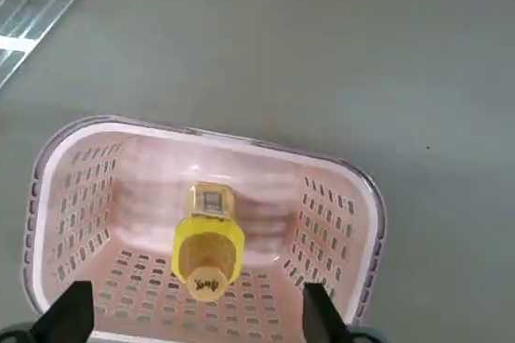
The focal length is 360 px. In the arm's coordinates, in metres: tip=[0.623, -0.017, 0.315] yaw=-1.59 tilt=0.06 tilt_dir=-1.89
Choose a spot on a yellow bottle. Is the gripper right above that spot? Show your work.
Yellow bottle: at (209, 244)
Where the gripper would land: (203, 175)
Gap right in the picture ~ 0.005 m
Gap up in the picture ~ -0.026 m
Picture right, in the arm's axes = (cos(yaw), sin(yaw)) = (cos(-1.59), sin(-1.59)) = (-0.019, -1.000)
Picture up, in the arm's axes = (-sin(yaw), cos(yaw)) = (1.000, -0.019)
Move = gap right * picture right + gap up * picture up = 0.005 * (-0.019, -1.000) + (-0.026) * (1.000, -0.019) = (-0.026, -0.005) m
Goal = tip + move = (0.623, -0.017) + (-0.026, -0.005) = (0.597, -0.022) m
Distance to move = sqrt((-0.026)**2 + (-0.005)**2) = 0.026 m
Lined up (within 0.02 m)? 0.026 >= 0.02, so no
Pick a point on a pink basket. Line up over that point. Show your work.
Pink basket: at (138, 313)
Where the gripper would land: (203, 175)
Gap right in the picture ~ -0.065 m
Gap up in the picture ~ -0.117 m
Picture right, in the arm's axes = (cos(yaw), sin(yaw)) = (cos(-1.59), sin(-1.59)) = (-0.019, -1.000)
Picture up, in the arm's axes = (-sin(yaw), cos(yaw)) = (1.000, -0.019)
Move = gap right * picture right + gap up * picture up = -0.065 * (-0.019, -1.000) + (-0.117) * (1.000, -0.019) = (-0.116, 0.067) m
Goal = tip + move = (0.623, -0.017) + (-0.116, 0.067) = (0.507, 0.050) m
Distance to move = sqrt((-0.116)**2 + 0.067**2) = 0.134 m
Lined up before moving (within 0.02 m)? 0.134 >= 0.02, so no
